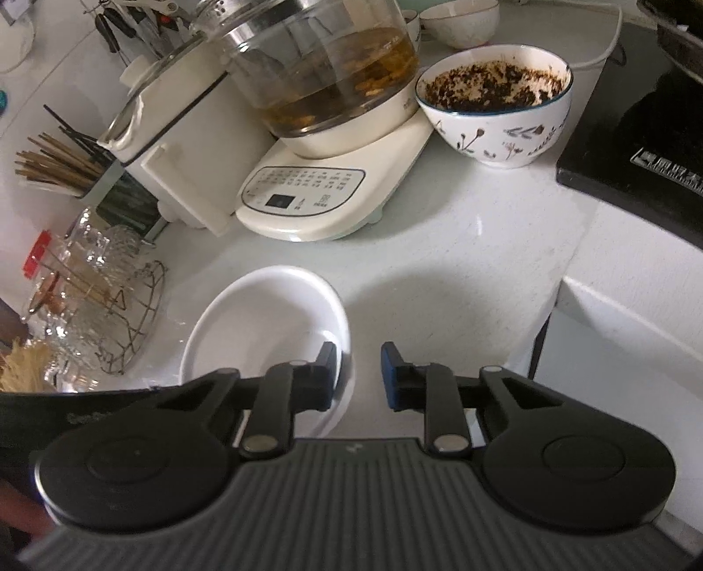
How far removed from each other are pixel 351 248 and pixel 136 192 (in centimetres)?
37.3

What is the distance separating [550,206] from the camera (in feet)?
0.629

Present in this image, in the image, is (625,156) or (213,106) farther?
(213,106)

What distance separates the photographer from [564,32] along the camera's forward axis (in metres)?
0.306

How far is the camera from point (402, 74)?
0.731 feet

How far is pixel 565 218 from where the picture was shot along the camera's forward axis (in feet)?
0.597

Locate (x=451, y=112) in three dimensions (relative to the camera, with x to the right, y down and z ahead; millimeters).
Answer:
(59, -98, 181)

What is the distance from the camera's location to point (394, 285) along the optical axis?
0.697ft

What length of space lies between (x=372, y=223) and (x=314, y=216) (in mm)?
47

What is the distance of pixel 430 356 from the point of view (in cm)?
17.5

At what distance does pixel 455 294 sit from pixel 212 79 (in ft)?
1.017

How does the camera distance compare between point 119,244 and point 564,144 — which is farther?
point 119,244

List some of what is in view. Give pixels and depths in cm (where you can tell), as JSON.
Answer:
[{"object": "plain white bowl", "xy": [264, 325], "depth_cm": 18.5}, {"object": "black hob", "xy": [637, 144]}, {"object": "patterned bowl", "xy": [497, 100], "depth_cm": 24.5}]

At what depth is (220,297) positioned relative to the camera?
17.8cm

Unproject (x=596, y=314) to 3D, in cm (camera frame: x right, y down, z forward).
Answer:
(14.7, 2.8, 15.8)

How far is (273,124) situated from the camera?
26.1 cm

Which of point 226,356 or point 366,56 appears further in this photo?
point 366,56

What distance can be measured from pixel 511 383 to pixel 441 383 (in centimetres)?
2.1
